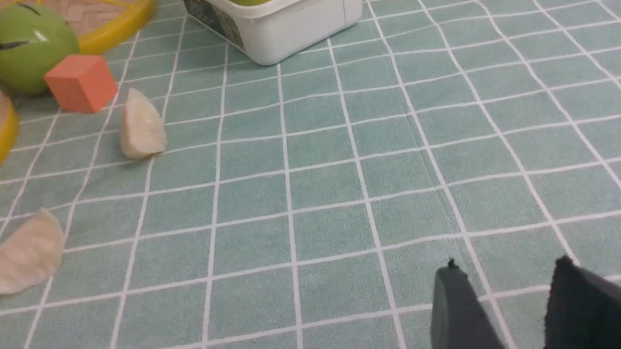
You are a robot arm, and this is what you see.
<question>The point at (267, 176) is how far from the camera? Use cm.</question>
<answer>33.7 centimeters.</answer>
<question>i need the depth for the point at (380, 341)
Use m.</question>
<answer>0.236 meters.</answer>
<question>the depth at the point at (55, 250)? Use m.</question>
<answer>0.294 meters.</answer>
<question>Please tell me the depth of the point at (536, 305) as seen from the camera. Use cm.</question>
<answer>23.7 centimeters.</answer>
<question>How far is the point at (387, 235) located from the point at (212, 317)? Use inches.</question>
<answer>4.2 inches.</answer>
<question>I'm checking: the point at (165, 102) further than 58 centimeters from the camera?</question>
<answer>No.</answer>
